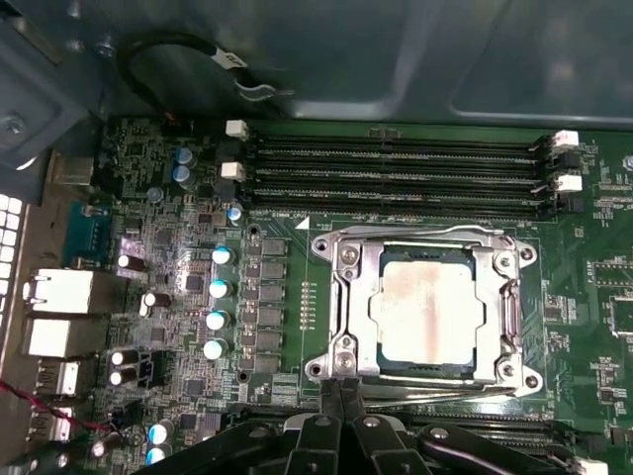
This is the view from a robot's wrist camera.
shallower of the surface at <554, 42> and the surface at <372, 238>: the surface at <554, 42>
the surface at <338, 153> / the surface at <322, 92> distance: 0.029 metres
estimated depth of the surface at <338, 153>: 0.189 metres
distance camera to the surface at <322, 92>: 0.180 metres
